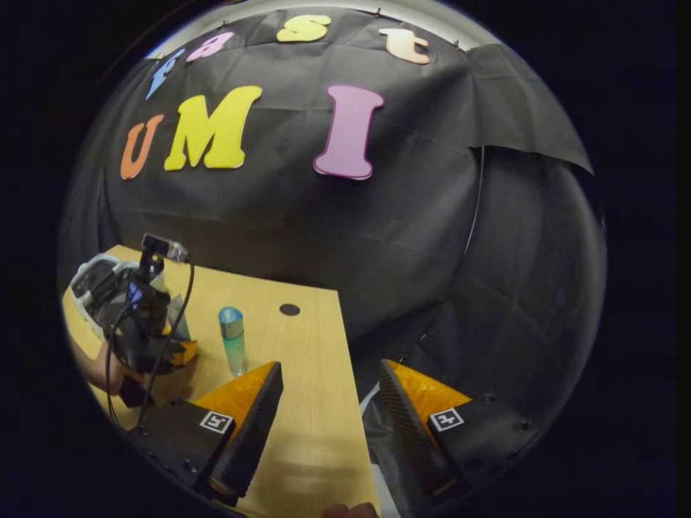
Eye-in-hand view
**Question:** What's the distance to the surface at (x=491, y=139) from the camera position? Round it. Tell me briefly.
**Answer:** The camera is 62 centimetres from the surface at (x=491, y=139).

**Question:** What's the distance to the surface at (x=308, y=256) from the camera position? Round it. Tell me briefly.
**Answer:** The camera is 73 centimetres from the surface at (x=308, y=256).

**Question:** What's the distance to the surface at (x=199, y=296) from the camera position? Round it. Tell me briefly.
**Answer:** The camera is 56 centimetres from the surface at (x=199, y=296).

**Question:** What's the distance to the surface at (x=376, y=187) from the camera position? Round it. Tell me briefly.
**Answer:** The camera is 68 centimetres from the surface at (x=376, y=187).

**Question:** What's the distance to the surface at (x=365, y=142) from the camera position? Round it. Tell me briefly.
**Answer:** The camera is 62 centimetres from the surface at (x=365, y=142).

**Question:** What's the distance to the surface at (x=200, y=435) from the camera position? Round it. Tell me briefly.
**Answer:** The camera is 4 centimetres from the surface at (x=200, y=435).

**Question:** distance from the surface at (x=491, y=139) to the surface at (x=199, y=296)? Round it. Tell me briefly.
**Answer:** Around 111 centimetres, point to point.

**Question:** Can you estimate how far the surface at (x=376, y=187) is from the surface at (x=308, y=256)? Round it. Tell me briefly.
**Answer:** Estimated: 32 centimetres.

